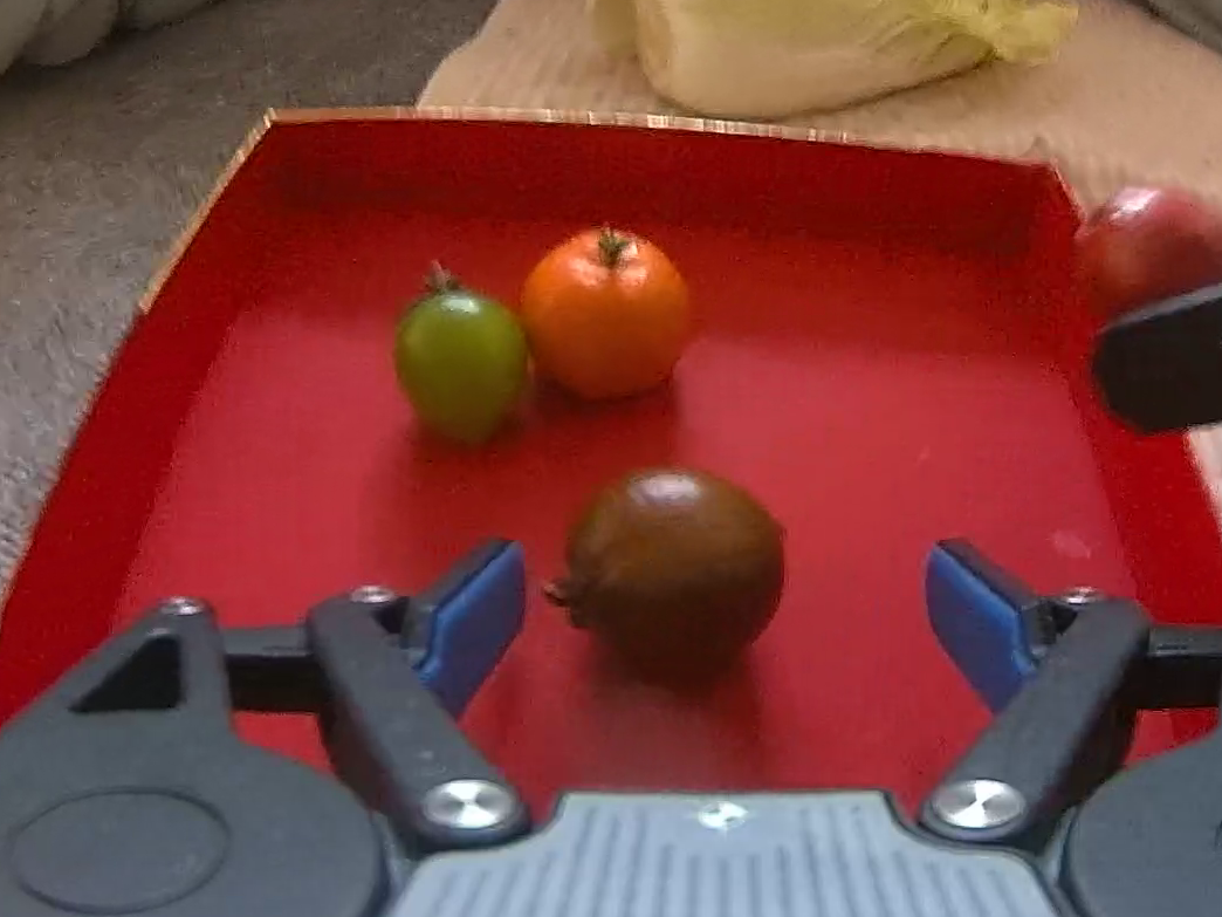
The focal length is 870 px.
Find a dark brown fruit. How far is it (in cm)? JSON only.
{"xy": [677, 560], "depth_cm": 13.9}
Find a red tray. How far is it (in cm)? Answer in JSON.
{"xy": [885, 375], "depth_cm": 22.2}
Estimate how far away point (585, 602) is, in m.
0.142
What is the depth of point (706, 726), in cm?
15.5
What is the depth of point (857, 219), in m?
0.255
